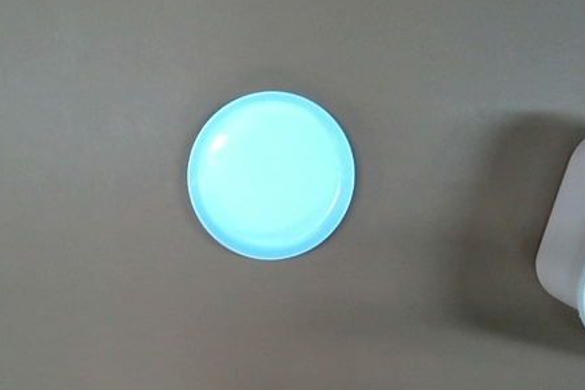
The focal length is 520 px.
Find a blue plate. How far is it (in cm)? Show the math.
Pixel: (271, 171)
Edge pixels: (213, 116), (331, 234)
Size in pixels = sqrt((331 - 213)**2 + (234 - 116)**2) = 167 px
Physical size ~ 18.7 cm
Distance = focal length * physical size / size in pixels = 520 * 18.7 / 167 = 58.2 cm
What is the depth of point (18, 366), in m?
0.654
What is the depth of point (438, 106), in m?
0.571
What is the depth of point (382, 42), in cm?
56.3
